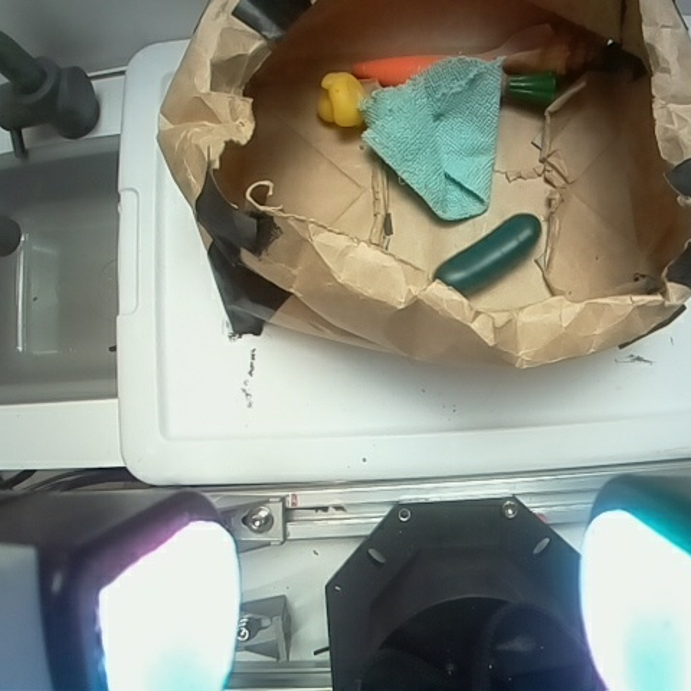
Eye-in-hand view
[INFO] the blue cloth near 434,125 width, estimated (cm): 7.7
[INFO] camera depth of the blue cloth near 434,125 (cm): 27.4
